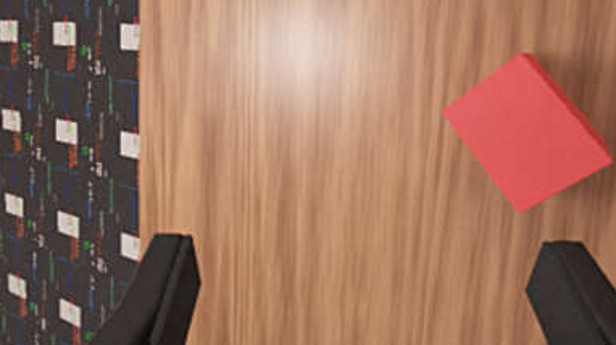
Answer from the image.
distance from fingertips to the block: 144 mm
